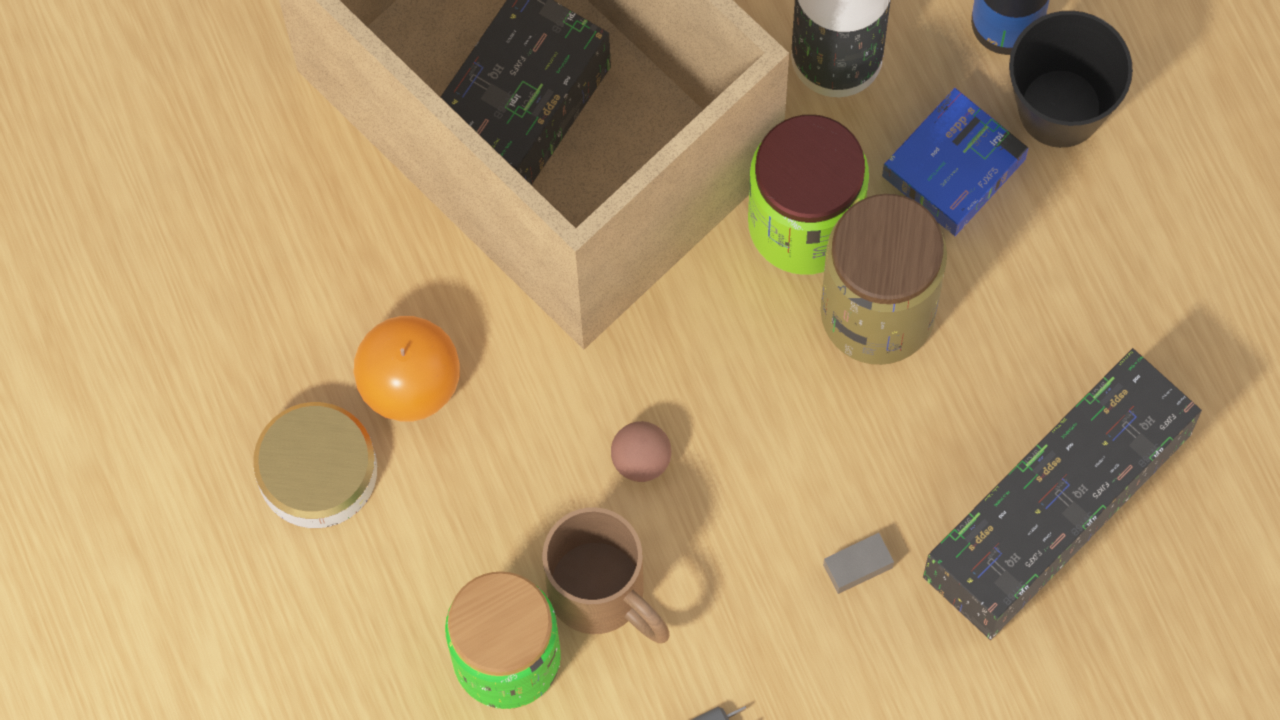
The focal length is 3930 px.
Let me check the distance from the block located at (858, 563) to the mug located at (598, 575). Tell me briefly. Around 0.18 metres.
Camera distance of the block located at (858, 563)? Tell me briefly. The block located at (858, 563) sits about 2.74 metres away.
Checking: how far is the mug located at (598, 575) from my camera right now? Tell me briefly. Roughly 2.76 metres.
the jar located at (503, 640) further than 5 metres from cam No.
Does pixel (1085, 188) fall at a range of less than 2 metres from the camera? No.
What's the camera depth reading for the box located at (955, 161)? Tell me briefly. 2.82 metres or so.
what depth is pixel (780, 241) at
Tell me briefly. Its depth is about 2.76 metres.
Need depth of pixel (873, 291) from the camera. Tell me briefly. Its depth is about 2.66 metres.
